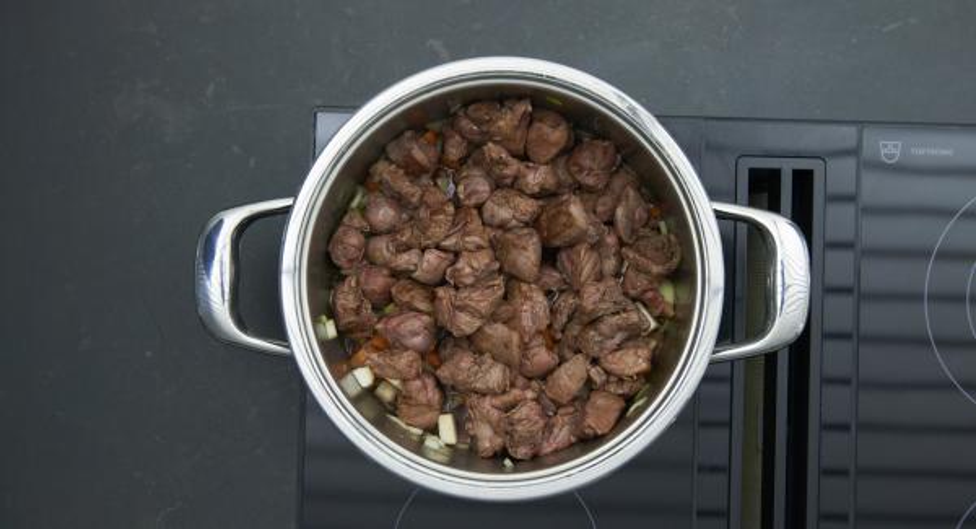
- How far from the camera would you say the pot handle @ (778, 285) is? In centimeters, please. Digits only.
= 59
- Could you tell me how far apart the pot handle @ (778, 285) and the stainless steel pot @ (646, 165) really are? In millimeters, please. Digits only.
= 106
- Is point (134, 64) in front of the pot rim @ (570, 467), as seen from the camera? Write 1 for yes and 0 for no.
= 0
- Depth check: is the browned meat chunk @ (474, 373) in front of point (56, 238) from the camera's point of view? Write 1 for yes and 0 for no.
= 1
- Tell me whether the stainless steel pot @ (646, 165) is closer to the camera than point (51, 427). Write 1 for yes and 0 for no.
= 1
